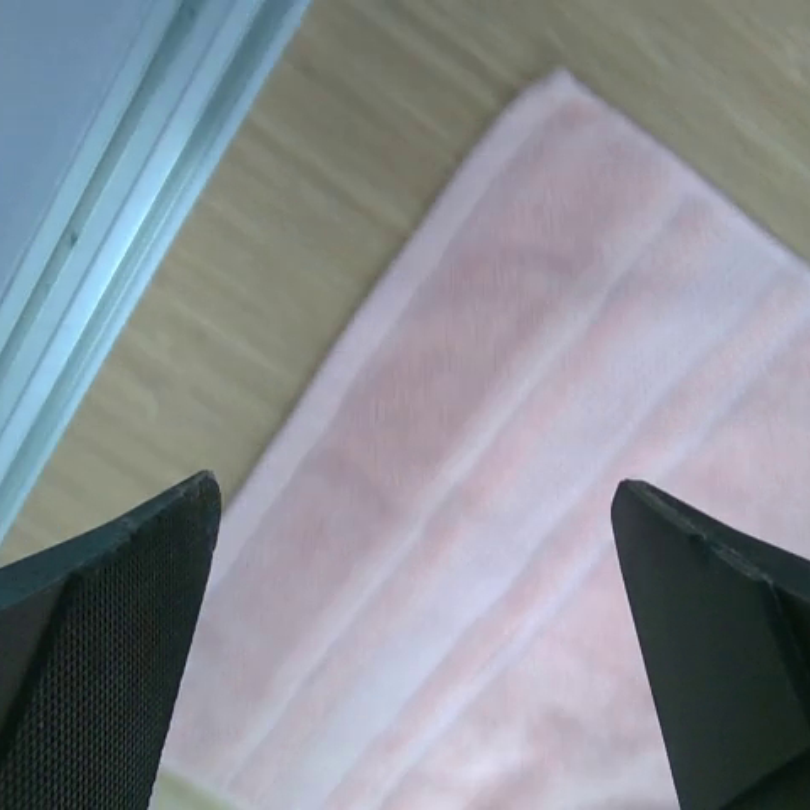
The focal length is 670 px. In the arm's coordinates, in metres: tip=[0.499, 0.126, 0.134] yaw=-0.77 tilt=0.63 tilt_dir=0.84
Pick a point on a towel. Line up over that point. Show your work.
Towel: pixel (414, 640)
Where the gripper would land: (433, 383)
Error right in the picture ~ -0.009 m
Error up in the picture ~ -0.117 m
Picture right, in the arm's axes = (cos(yaw), sin(yaw)) = (cos(-0.77), sin(-0.77)) = (0.718, -0.696)
Picture up, in the arm's axes = (-sin(yaw), cos(yaw)) = (0.696, 0.718)
Move = error right * picture right + error up * picture up = -0.009 * (0.718, -0.696) + (-0.117) * (0.696, 0.718) = (-0.088, -0.078) m
Target = tip + move = (0.499, 0.126) + (-0.088, -0.078) = (0.411, 0.048) m
Distance to move = sqrt((-0.088)**2 + (-0.078)**2) = 0.118 m
Lined up before moving (within 0.02 m)? 0.118 >= 0.02, so no
